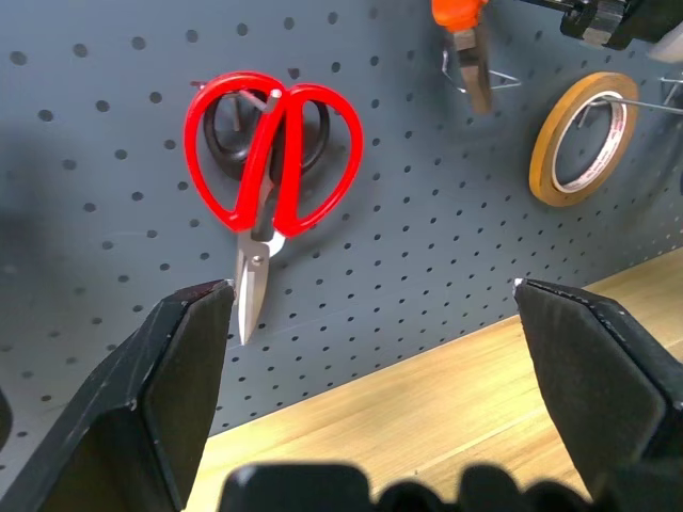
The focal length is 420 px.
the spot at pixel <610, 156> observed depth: 34.2 cm
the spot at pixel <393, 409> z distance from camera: 34.8 cm
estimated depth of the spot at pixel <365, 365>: 37.0 cm
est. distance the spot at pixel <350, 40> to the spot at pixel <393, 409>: 27.5 cm
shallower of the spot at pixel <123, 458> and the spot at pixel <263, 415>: the spot at pixel <123, 458>
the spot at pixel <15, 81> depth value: 17.8 cm
